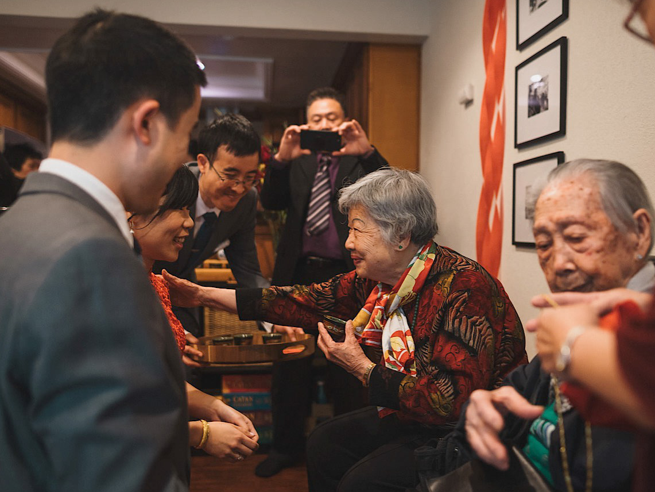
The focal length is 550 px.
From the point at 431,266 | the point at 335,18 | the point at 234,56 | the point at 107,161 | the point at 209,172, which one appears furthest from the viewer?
the point at 234,56

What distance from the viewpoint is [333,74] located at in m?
5.77

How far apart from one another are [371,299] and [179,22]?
2687 mm

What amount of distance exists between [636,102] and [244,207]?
63.8 inches

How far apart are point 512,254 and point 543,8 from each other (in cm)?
101

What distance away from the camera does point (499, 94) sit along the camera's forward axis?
8.43ft

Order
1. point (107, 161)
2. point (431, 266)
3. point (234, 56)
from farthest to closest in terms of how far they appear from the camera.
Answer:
1. point (234, 56)
2. point (431, 266)
3. point (107, 161)

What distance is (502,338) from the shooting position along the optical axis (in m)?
1.58

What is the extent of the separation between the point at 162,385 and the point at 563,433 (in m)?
0.70

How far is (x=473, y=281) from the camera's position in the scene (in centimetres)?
158

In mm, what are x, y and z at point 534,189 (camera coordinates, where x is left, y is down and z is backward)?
(-529, -144, -1387)

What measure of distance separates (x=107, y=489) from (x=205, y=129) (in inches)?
71.8

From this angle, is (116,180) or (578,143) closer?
(116,180)

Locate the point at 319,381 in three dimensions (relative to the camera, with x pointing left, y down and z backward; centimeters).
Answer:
(5, 86, -345)

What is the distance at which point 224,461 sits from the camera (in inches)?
114

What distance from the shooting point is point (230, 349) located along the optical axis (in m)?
2.07

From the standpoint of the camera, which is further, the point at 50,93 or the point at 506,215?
the point at 506,215

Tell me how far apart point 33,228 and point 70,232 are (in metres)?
0.06

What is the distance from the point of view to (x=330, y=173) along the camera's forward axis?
278 centimetres

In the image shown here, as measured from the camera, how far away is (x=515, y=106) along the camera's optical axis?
7.87 ft

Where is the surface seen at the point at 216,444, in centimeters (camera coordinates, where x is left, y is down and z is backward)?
(26, 46, -127)

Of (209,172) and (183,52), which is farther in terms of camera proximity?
(209,172)

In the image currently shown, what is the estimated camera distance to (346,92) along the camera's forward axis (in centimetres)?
525
